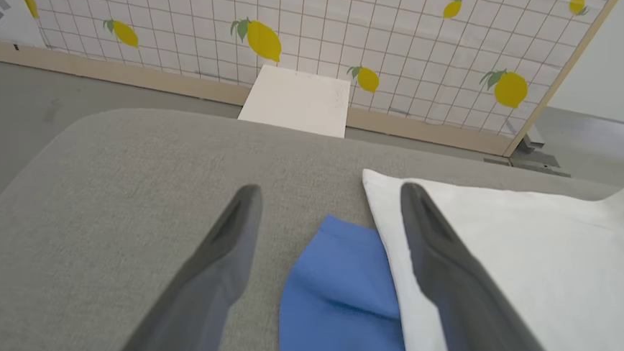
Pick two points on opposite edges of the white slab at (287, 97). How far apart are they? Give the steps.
Physical size ≈ 21.1 cm
Opposite edges: (250, 91), (347, 109)
Apparent size = √((347 − 250)² + (109 − 91)²) = 99 px
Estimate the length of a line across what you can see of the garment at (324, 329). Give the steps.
Physical size ≈ 8.1 cm
Opposite edges: (280, 330), (400, 328)
Apparent size = √((400 − 280)² + (330 − 328)²) = 120 px
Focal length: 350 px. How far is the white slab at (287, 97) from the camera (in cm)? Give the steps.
Distance from the camera = focal length × physical size / apparent size = 350 × 21.1 / 99 = 74.6 cm
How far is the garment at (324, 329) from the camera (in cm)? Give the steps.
Distance from the camera = focal length × physical size / apparent size = 350 × 8.1 / 120 = 23.6 cm
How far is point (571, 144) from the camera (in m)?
1.016
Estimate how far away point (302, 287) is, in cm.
25.1
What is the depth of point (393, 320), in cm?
24.2
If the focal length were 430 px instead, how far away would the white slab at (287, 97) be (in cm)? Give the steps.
Distance from the camera = focal length × physical size / apparent size = 430 × 21.1 / 99 = 91.6 cm
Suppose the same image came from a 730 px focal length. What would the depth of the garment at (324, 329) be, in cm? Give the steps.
Distance from the camera = focal length × physical size / apparent size = 730 × 8.1 / 120 = 49.3 cm
